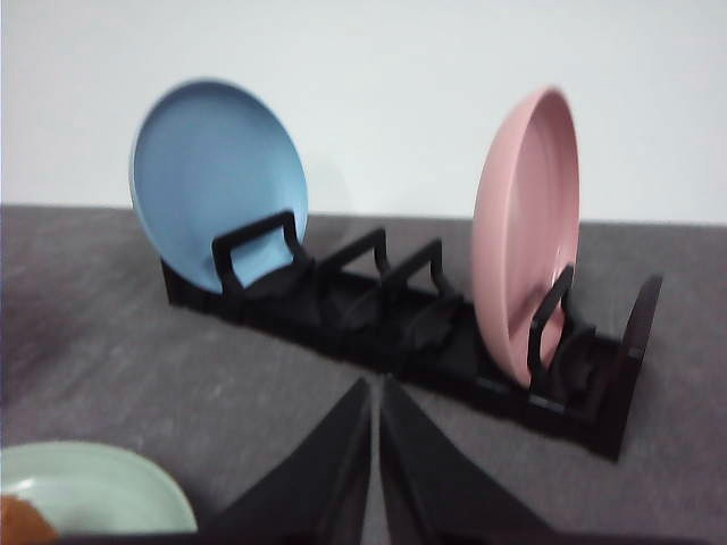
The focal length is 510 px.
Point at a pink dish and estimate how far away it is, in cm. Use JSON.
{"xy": [526, 209], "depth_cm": 38.7}
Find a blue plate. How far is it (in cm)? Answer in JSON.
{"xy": [216, 161], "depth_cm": 49.4}
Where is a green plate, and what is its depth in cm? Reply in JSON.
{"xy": [89, 487], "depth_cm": 28.1}
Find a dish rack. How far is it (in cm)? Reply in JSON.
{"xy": [387, 326], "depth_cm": 38.2}
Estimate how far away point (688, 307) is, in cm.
49.2
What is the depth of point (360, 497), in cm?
9.8
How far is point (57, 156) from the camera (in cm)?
76.3
